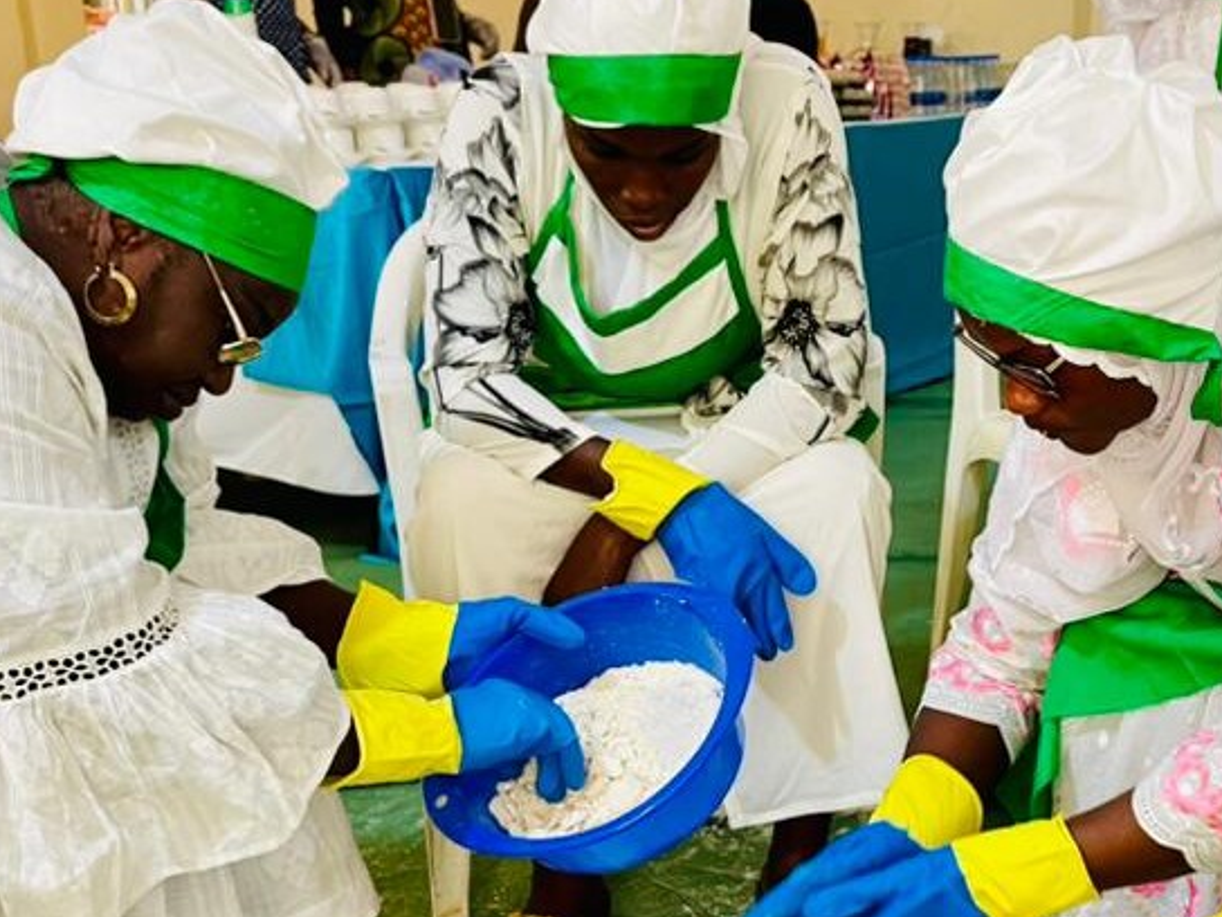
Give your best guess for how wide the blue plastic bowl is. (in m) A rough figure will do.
0.3 m
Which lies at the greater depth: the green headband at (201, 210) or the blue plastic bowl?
The blue plastic bowl
